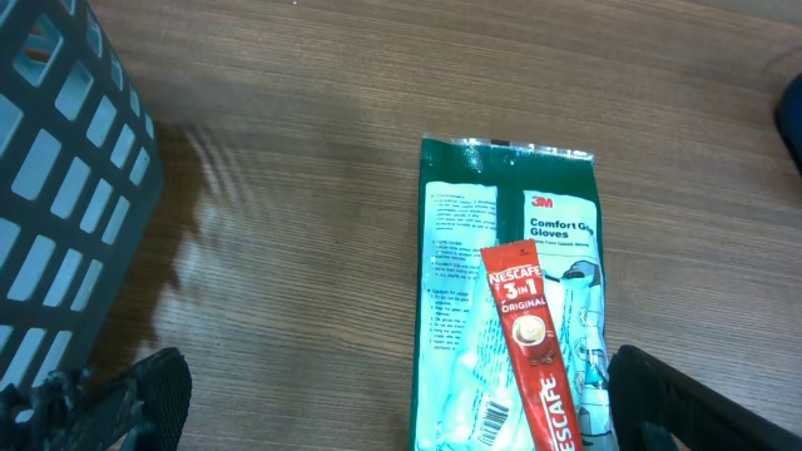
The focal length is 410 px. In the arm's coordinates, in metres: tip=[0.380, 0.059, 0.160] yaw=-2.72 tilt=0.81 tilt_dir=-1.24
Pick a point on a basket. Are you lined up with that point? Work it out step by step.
Basket: pixel (82, 173)
Where the gripper would land, going straight down: (374, 373)
Gap right in the picture ≈ -0.137 m
Gap up in the picture ≈ 0.082 m
Picture right, in the arm's axes = (cos(yaw), sin(yaw)) = (cos(-2.72), sin(-2.72)) = (-0.912, -0.409)
Picture up, in the arm's axes = (-sin(yaw), cos(yaw)) = (0.409, -0.912)
Move = gap right × picture right + gap up × picture up = -0.137 × (-0.912, -0.409) + 0.082 × (0.409, -0.912) = (0.158, -0.019) m
New position = tip + move = (0.380, 0.059) + (0.158, -0.019) = (0.538, 0.040) m
Distance to move = √(0.158² + (-0.019)²) = 0.159 m
Lined up (within 0.02 m)? 0.159 ≥ 0.02, so no
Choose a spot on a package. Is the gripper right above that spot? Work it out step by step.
Package: pixel (508, 193)
Where the gripper would land, going straight down: (374, 373)
Gap right in the picture ≈ 0.092 m
Gap up in the picture ≈ 0.122 m
Picture right, in the arm's axes = (cos(yaw), sin(yaw)) = (cos(-2.72), sin(-2.72)) = (-0.912, -0.409)
Picture up, in the arm's axes = (-sin(yaw), cos(yaw)) = (0.409, -0.912)
Move = gap right × picture right + gap up × picture up = 0.092 × (-0.912, -0.409) + 0.122 × (0.409, -0.912) = (-0.034, -0.149) m
New position = tip + move = (0.380, 0.059) + (-0.034, -0.149) = (0.346, -0.090) m
Distance to move = √((-0.034)² + (-0.149)²) = 0.153 m
Lined up (within 0.02 m)? 0.153 ≥ 0.02, so no
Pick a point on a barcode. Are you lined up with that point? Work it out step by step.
Barcode: pixel (496, 412)
Where the gripper would land, going straight down: (374, 373)
Gap right in the picture ≈ 0.067 m
Gap up in the picture ≈ -0.020 m
Picture right, in the arm's axes = (cos(yaw), sin(yaw)) = (cos(-2.72), sin(-2.72)) = (-0.912, -0.409)
Picture up, in the arm's axes = (-sin(yaw), cos(yaw)) = (0.409, -0.912)
Move = gap right × picture right + gap up × picture up = 0.067 × (-0.912, -0.409) + (-0.020) × (0.409, -0.912) = (-0.069, -0.009) m
New position = tip + move = (0.380, 0.059) + (-0.069, -0.009) = (0.311, 0.050) m
Distance to move = √((-0.069)² + (-0.009)²) = 0.070 m
Lined up (within 0.02 m)? 0.070 ≥ 0.02, so no
